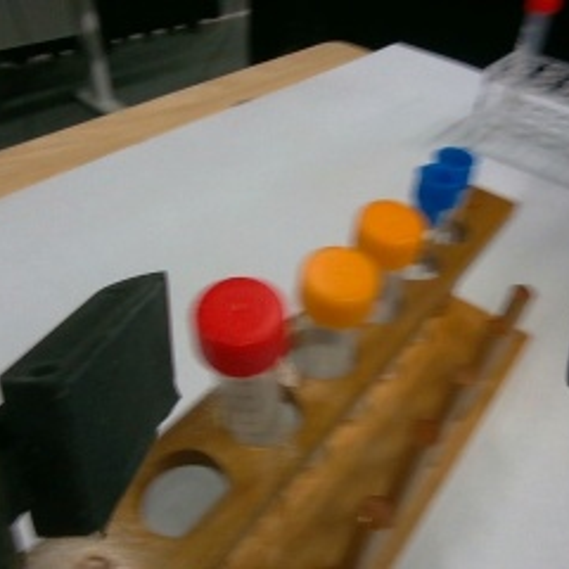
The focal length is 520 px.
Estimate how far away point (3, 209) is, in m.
0.341
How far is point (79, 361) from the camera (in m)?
0.066
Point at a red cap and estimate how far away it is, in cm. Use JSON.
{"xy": [238, 309], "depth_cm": 11.6}
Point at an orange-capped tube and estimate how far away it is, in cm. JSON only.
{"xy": [340, 273], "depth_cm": 13.2}
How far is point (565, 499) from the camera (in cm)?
22.6
